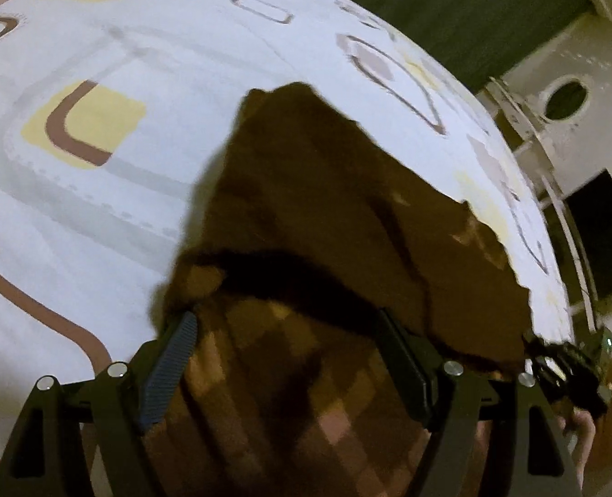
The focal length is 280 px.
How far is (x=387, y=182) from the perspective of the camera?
24.5 cm

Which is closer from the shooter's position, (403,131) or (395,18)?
(403,131)

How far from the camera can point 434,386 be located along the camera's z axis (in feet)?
0.230

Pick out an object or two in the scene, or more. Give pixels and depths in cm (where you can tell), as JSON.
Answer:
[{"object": "brown checked garment", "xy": [330, 216]}, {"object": "bed sheet", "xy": [55, 207], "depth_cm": 10.2}]

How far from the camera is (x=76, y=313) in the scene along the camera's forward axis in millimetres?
93

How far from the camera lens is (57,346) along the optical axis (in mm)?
81

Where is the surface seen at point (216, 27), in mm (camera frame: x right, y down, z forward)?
(-104, -269, 247)

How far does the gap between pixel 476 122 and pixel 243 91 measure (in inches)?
36.94

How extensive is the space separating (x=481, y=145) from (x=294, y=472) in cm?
81.7

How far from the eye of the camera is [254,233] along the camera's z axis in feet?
0.466

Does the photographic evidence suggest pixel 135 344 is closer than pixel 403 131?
Yes

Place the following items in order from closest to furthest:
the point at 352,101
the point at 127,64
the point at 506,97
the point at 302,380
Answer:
the point at 302,380 < the point at 127,64 < the point at 352,101 < the point at 506,97

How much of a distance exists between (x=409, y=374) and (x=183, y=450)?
0.315 feet

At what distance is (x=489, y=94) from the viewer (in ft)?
6.788

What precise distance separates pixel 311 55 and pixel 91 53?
0.280 m

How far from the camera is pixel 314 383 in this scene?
0.441ft

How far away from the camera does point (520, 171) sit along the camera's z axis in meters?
0.973

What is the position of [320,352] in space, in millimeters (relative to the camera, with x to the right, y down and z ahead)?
(8, 56, 144)
